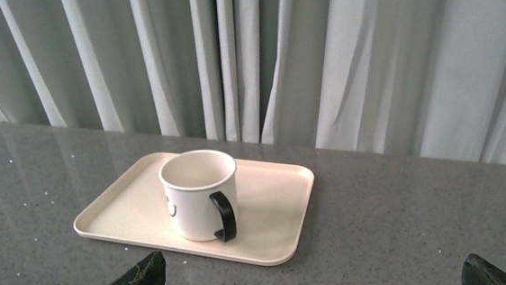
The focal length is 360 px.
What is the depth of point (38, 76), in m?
0.726
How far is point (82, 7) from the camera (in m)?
0.621
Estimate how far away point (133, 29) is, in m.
0.654
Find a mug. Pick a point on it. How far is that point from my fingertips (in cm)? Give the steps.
Where the fingertips would meet: at (312, 263), depth ≈ 10.0 cm
Mug: at (203, 205), depth ≈ 41.4 cm
Forward = object depth − fingertip depth = 41.4 − 10.0 = 31.4 cm
Right of the fingertips ≈ -10.1 cm
Down from the fingertips ≈ 0.3 cm
Total distance = √(forward² + right² + down²) = √(31.4² + (-10.1)² + 0.3²) = 33.0 cm
